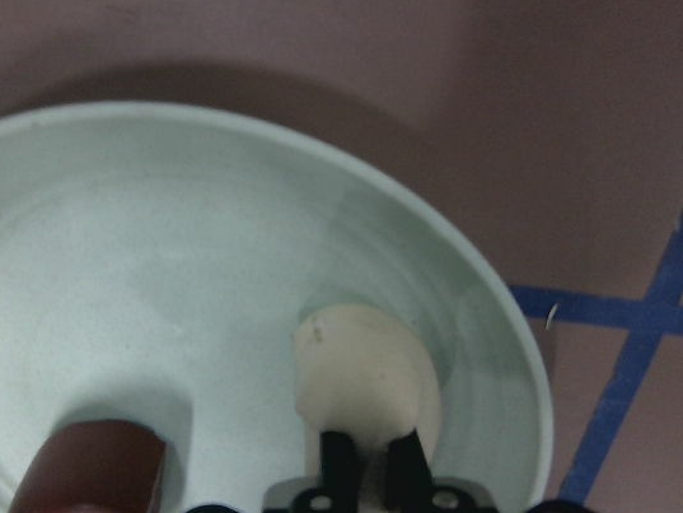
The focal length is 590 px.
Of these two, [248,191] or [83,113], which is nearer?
[83,113]

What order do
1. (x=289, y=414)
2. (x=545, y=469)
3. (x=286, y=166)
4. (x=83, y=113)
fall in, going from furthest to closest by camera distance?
(x=289, y=414) → (x=545, y=469) → (x=286, y=166) → (x=83, y=113)

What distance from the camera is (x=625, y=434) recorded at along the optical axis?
0.19 meters

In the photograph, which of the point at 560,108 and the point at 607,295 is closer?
the point at 560,108

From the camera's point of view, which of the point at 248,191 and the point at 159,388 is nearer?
the point at 248,191

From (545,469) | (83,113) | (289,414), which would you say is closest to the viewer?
(83,113)

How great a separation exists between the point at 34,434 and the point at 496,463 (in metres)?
0.14

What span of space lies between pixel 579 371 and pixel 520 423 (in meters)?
0.03

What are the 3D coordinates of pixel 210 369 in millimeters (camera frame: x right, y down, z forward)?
(-39, 34, 175)

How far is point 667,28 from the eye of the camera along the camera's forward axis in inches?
5.21

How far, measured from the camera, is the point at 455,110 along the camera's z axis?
0.14 m

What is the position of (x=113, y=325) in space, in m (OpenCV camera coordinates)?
(-0.065, 0.020, 0.168)

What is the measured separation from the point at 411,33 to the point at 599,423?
132 mm

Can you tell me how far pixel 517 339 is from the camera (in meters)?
0.14

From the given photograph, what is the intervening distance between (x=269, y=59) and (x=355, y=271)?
59mm

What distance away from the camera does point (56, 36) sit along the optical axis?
0.437ft

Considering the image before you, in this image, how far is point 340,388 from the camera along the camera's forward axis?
0.15 meters

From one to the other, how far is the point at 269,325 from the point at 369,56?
7.8 centimetres

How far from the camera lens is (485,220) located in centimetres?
15.5

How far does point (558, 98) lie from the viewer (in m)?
0.14

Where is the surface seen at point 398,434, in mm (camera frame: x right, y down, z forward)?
(14, 43, 145)

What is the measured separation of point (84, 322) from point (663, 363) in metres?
0.17

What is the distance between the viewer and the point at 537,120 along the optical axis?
0.467 feet
